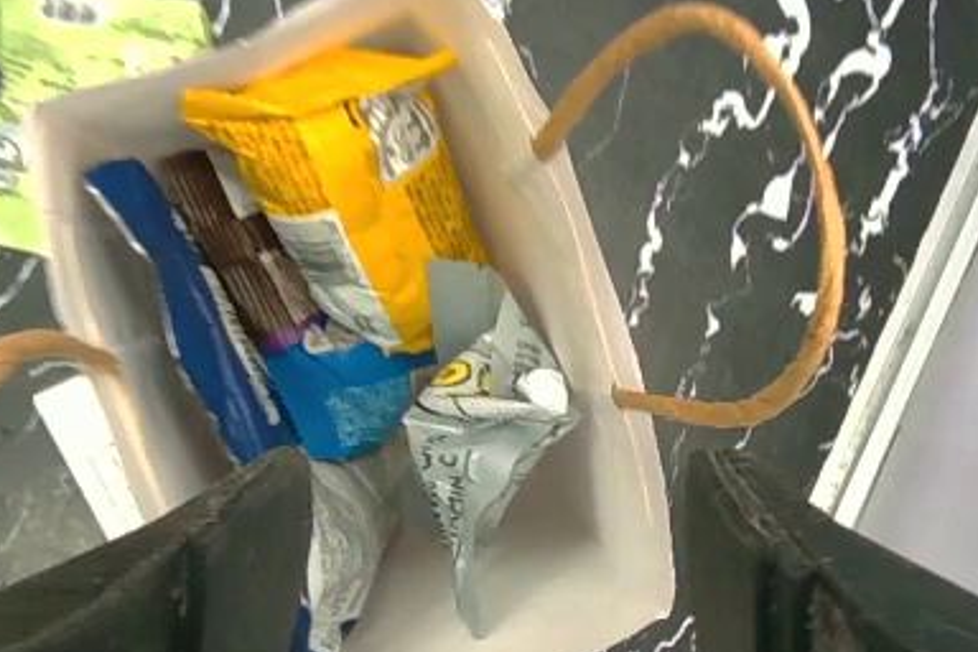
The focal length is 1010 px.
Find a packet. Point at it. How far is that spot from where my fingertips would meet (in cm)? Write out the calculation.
Where the fingertips would meet: pixel (499, 466), depth: about 14.9 cm
Packet: pixel (492, 408), depth: about 23.6 cm
Forward = object depth - fingertip depth = 23.6 - 14.9 = 8.7 cm
Right of the fingertips: about -0.6 cm
Down from the fingertips: about -0.4 cm
Total distance = sqrt(forward^2 + right^2 + down^2) = sqrt(8.7^2 + (-0.6)^2 + (-0.4)^2) = 8.7 cm
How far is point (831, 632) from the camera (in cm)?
8.0
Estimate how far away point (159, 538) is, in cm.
10.1
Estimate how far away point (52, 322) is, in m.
0.37
